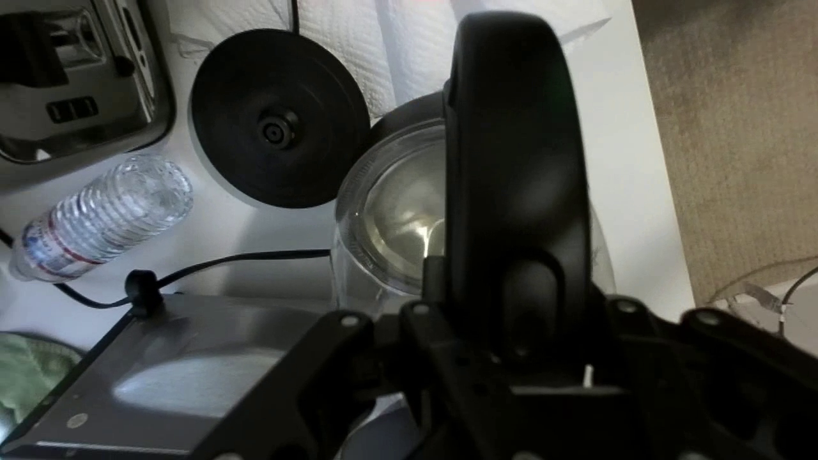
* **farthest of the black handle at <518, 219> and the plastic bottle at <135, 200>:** The plastic bottle.
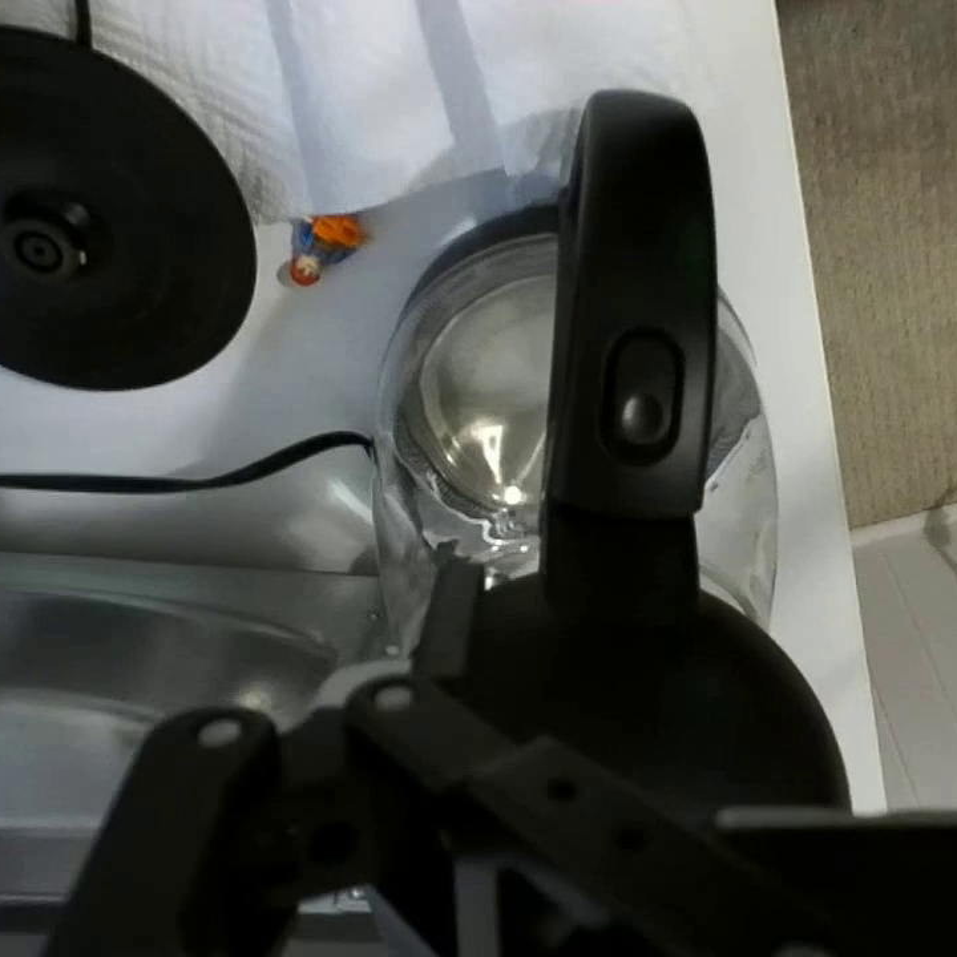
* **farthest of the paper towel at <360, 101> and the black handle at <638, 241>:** The paper towel.
